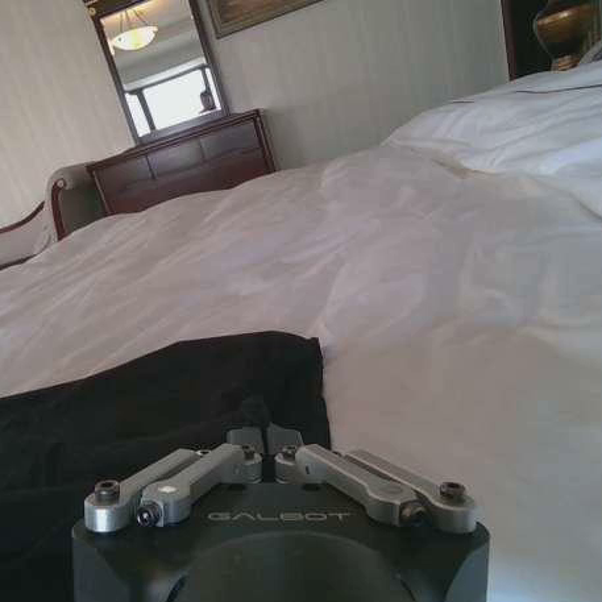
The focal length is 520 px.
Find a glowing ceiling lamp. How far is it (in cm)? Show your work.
Position in the image: (132, 38)
Opposite edges: (120, 26), (153, 38)
Size in pixels = sqrt((153 - 120)^2 + (38 - 26)^2) = 35 px
True size ≈ 23.2 cm
Distance = focal length * true size / size in pixels = 520 * 23.2 / 35 = 344.7 cm
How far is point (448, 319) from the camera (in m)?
0.39
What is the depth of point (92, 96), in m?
3.57
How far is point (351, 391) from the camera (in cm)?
34.0
